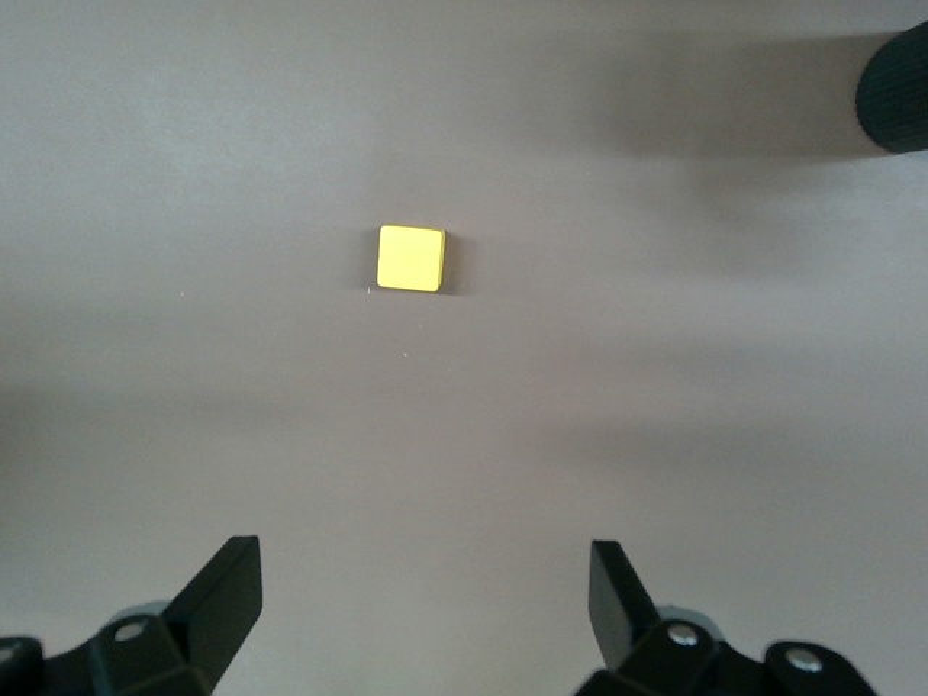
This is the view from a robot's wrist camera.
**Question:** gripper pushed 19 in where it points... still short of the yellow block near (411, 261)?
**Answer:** No.

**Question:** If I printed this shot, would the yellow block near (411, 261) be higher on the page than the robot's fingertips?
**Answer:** Yes.

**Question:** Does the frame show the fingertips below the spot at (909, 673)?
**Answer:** No.

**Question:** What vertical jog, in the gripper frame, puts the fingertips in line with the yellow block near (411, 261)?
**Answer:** 3.8 in up.

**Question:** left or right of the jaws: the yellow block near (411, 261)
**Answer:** Left.

